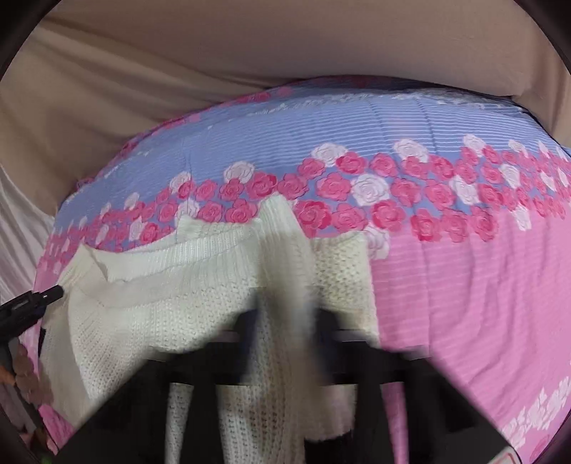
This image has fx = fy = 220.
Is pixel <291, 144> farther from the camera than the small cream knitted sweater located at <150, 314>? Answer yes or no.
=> yes
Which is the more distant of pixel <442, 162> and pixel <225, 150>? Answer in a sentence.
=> From the camera's viewpoint, the farther of pixel <442, 162> and pixel <225, 150> is pixel <225, 150>.
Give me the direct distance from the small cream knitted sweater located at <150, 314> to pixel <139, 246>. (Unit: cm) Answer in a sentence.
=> The actual distance between the small cream knitted sweater located at <150, 314> and pixel <139, 246> is close to 12.6 cm.
